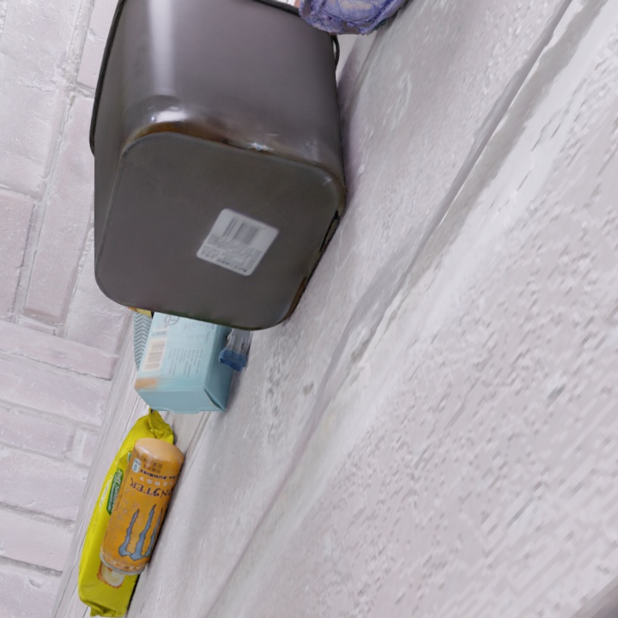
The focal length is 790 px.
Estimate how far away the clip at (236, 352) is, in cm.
70.8
